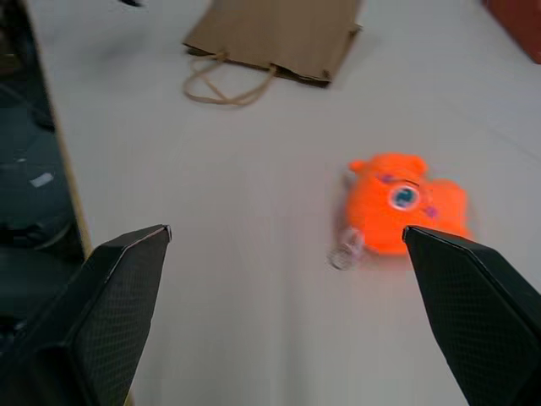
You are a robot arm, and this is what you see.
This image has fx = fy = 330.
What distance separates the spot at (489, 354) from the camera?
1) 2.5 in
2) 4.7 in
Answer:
1
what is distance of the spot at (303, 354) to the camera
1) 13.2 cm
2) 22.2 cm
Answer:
2
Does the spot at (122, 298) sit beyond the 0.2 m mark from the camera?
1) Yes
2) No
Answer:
2
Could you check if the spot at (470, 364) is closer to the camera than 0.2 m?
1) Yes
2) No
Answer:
1
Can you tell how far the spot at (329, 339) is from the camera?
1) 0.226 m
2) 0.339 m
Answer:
1
